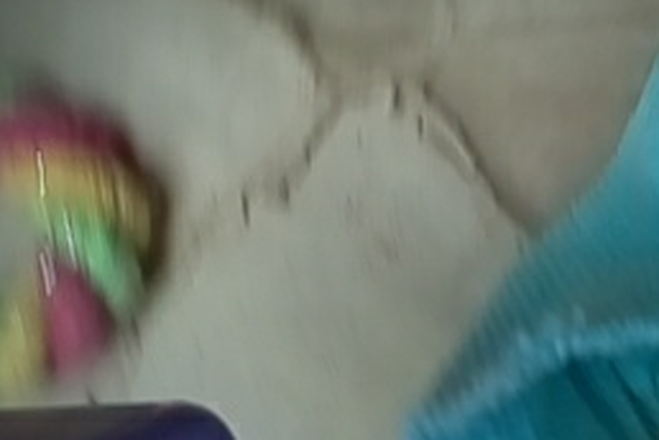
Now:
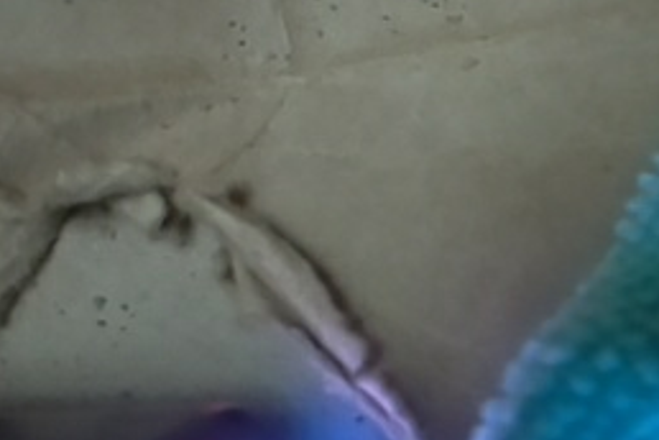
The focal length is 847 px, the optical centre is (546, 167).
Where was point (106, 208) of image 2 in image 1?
[367, 91]
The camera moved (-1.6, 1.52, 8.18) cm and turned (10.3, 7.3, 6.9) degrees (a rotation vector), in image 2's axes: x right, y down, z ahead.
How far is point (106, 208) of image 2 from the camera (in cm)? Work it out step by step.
Match in image 1: (367, 91)
Lens distortion: too large to triangulate
Depth ≈ 7.0 cm
